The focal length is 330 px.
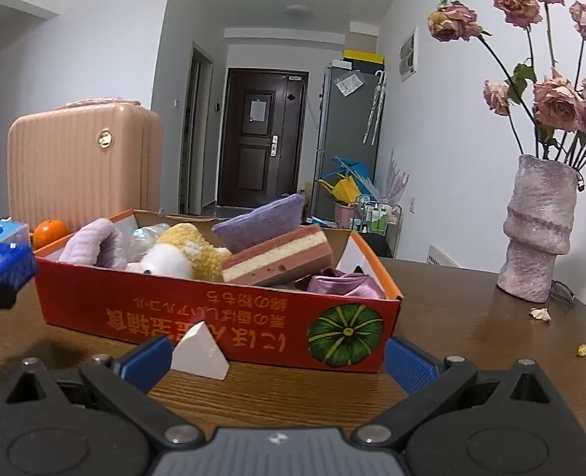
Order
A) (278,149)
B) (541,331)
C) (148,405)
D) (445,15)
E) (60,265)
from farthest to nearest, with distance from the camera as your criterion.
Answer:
(278,149), (541,331), (445,15), (60,265), (148,405)

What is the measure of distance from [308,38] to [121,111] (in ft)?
14.24

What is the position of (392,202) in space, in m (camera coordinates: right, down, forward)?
(0.701, -0.256, 2.243)

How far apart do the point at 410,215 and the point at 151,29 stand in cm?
256.9

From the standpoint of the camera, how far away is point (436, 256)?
4.473 feet

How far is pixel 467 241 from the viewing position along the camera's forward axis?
1.11 meters

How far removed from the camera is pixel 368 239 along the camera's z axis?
47.22 inches

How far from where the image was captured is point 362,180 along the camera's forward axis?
7.486ft

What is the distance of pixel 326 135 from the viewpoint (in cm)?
290.2

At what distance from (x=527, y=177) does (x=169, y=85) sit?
3047mm

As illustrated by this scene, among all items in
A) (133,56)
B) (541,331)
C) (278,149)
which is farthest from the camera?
(278,149)

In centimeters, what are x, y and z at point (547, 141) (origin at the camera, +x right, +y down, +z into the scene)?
(40.0, -16.0, 38.4)

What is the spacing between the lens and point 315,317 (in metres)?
0.23

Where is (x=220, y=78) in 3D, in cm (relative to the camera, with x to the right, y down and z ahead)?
(-98.5, -223.0, 410.6)

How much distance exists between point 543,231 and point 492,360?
275 millimetres

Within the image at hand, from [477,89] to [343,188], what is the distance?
5.334 feet

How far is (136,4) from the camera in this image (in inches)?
84.89

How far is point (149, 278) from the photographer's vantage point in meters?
0.23

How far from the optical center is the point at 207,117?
3796 millimetres

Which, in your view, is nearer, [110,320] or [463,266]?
[110,320]

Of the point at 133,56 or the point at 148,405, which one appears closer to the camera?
the point at 148,405

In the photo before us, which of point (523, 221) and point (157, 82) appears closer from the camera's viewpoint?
point (523, 221)

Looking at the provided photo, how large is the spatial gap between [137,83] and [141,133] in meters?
2.48
